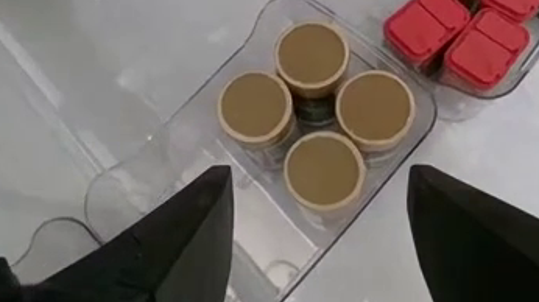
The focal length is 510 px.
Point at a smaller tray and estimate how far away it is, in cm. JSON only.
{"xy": [281, 240], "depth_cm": 46.6}
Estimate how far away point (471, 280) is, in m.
0.08
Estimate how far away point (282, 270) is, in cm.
45.8
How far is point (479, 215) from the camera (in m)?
0.08
